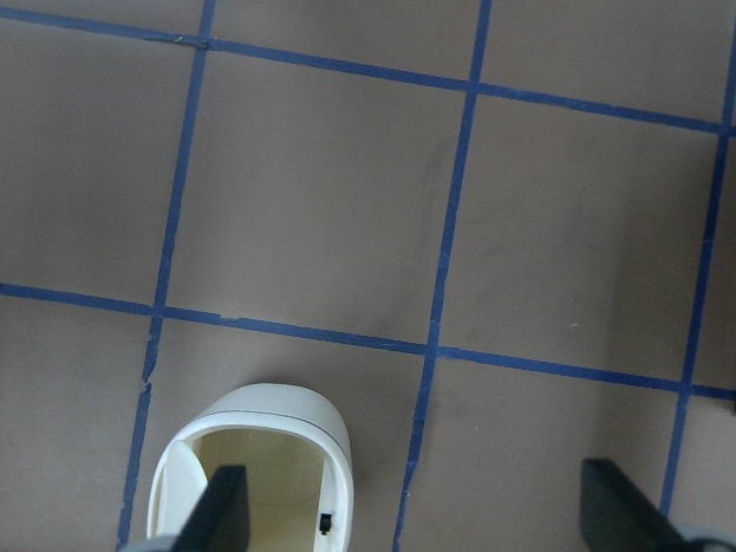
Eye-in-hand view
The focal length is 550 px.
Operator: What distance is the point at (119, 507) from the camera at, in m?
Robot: Approximately 0.487 meters
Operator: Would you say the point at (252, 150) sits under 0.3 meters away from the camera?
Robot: Nope
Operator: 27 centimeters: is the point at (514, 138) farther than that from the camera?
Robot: Yep
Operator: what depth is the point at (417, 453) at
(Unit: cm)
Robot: Approximately 49.1 centimeters
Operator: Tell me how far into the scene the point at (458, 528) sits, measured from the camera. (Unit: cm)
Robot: Approximately 49.4 centimeters
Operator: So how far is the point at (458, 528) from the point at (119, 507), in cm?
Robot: Approximately 30.3 centimeters
